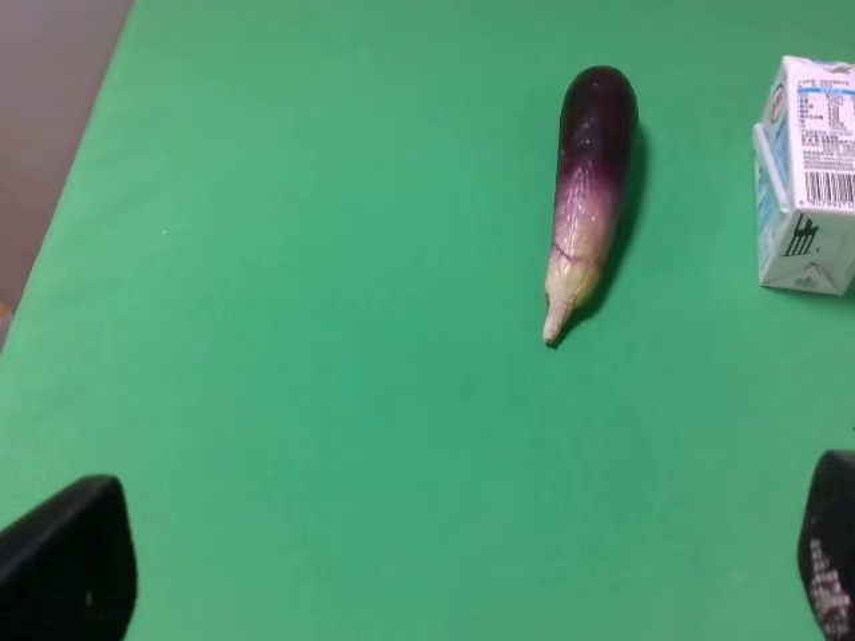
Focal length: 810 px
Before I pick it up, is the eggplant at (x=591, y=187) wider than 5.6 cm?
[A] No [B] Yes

[A] No

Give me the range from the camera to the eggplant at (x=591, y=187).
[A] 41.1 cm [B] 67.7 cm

[A] 41.1 cm

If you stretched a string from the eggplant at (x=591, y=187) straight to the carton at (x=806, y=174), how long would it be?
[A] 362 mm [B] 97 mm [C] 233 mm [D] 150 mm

[B] 97 mm

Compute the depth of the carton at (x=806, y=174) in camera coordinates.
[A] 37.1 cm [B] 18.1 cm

[A] 37.1 cm

